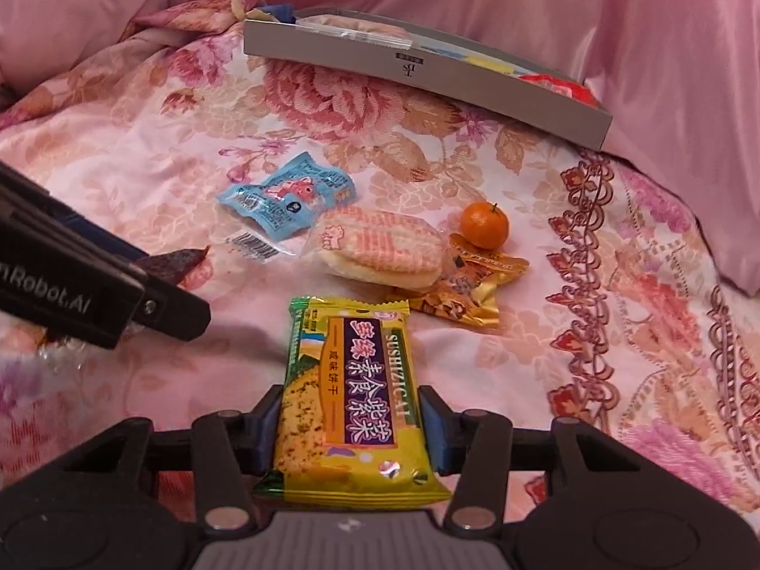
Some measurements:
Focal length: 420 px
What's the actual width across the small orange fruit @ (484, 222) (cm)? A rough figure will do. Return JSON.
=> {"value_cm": 3}
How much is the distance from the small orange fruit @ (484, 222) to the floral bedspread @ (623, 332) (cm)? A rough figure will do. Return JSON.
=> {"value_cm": 12}
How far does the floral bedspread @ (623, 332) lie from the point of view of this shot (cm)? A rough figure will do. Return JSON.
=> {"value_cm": 24}
